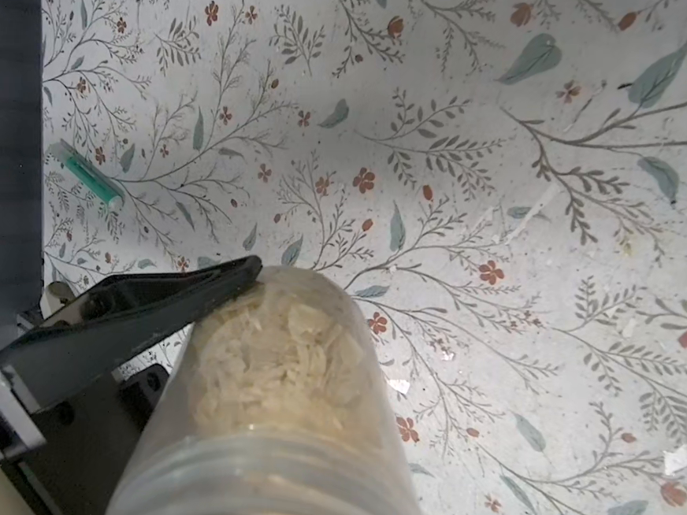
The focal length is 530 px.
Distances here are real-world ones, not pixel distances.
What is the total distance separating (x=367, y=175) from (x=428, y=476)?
0.203 m

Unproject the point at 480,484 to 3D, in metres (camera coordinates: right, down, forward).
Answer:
(0.089, 0.142, 0.359)

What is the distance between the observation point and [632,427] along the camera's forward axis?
30.9cm

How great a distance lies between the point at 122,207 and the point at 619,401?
470 millimetres

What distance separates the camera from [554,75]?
0.314 metres

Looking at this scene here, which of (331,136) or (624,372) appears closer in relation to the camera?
(624,372)

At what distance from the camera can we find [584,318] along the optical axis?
317mm

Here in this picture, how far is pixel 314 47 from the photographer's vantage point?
0.396 meters

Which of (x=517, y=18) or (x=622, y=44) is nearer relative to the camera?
(x=622, y=44)

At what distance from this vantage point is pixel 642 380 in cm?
30.5

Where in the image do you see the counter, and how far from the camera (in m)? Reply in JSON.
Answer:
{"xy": [608, 115], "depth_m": 0.302}

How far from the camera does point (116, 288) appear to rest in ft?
0.595

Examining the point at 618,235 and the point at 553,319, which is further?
the point at 553,319

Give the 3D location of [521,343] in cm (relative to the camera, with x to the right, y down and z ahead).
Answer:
(10.5, 5.0, 33.7)

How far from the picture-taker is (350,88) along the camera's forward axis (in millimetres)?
383

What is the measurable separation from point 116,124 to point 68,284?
212 millimetres

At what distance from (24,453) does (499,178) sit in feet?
0.925

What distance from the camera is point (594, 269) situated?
0.312 metres
